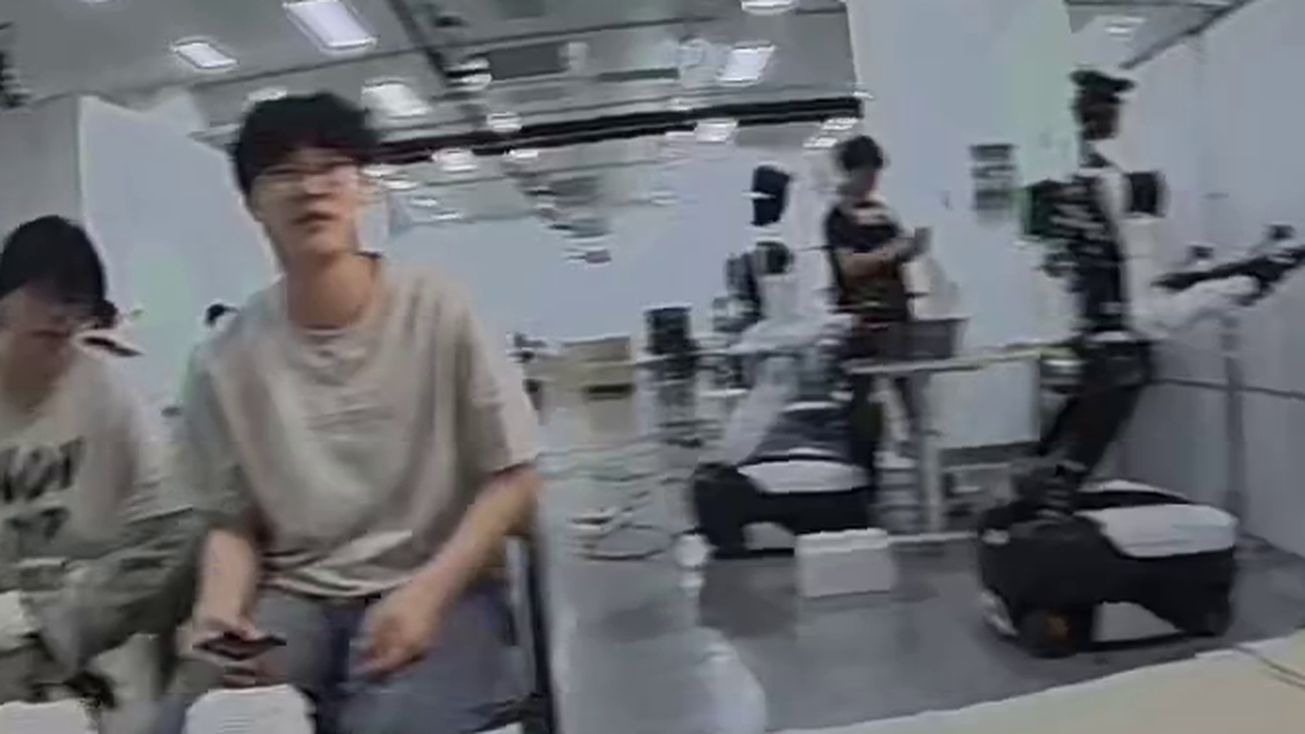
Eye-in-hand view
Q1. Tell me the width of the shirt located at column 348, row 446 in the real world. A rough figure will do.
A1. roughly 50 cm

